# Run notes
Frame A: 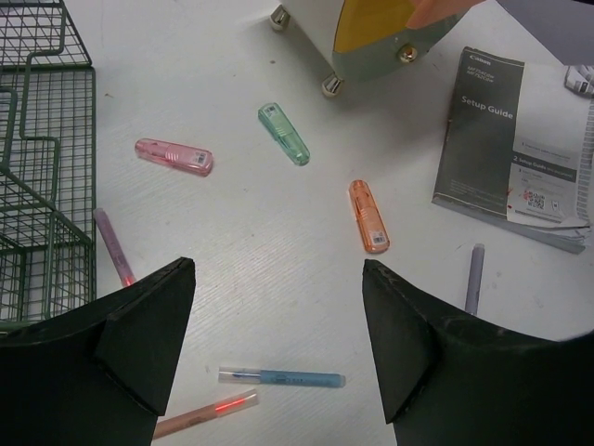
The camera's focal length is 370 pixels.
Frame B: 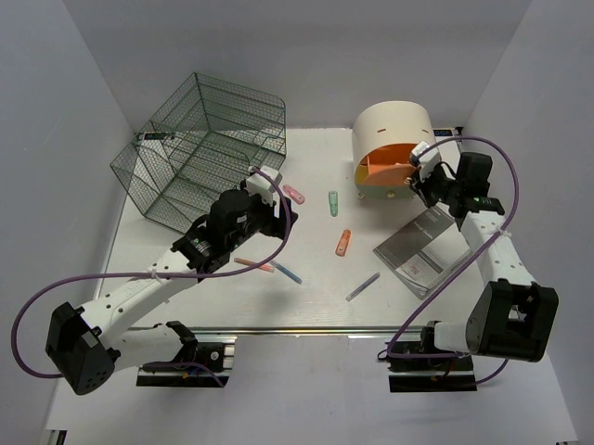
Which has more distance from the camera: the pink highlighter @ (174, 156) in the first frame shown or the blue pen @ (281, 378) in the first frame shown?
pink highlighter
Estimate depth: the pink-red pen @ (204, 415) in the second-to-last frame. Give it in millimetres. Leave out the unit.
320
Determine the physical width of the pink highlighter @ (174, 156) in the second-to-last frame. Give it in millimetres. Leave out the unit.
28
